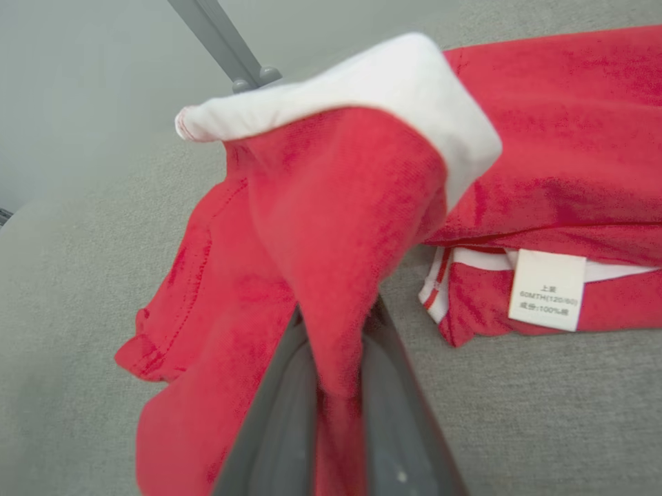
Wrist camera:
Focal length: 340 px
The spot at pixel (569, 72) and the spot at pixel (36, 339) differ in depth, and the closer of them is the spot at pixel (569, 72).
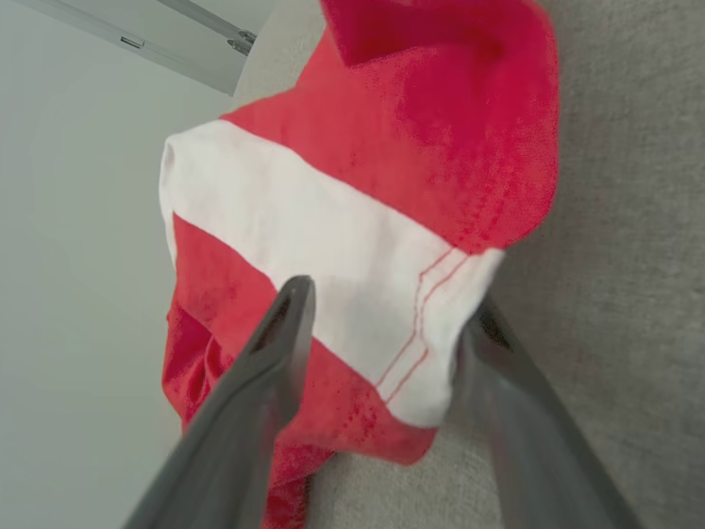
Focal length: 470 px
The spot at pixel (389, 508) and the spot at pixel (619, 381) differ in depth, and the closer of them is the spot at pixel (619, 381).
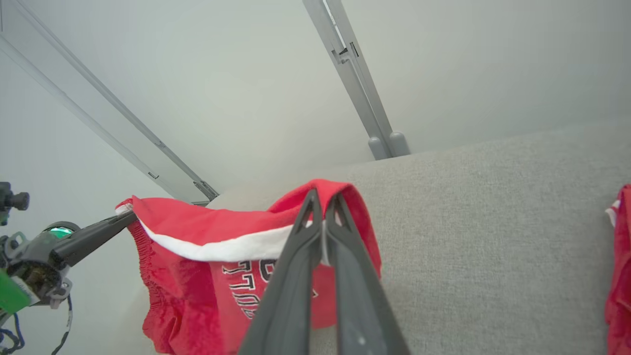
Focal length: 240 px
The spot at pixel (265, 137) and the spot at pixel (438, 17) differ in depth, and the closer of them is the spot at pixel (438, 17).
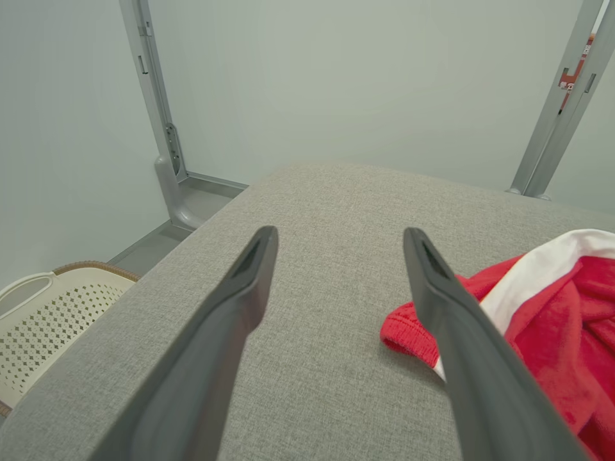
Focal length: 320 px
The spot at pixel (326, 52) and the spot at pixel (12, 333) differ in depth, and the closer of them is the spot at pixel (12, 333).
